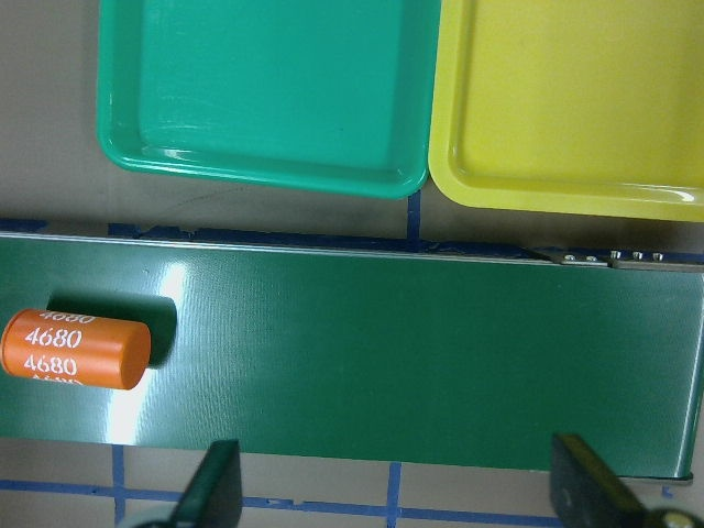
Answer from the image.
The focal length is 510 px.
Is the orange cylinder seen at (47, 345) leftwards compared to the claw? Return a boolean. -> True
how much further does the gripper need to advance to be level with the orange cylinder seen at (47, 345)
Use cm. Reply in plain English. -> To be level with the orange cylinder seen at (47, 345), the gripper must still advance 16.5 cm.
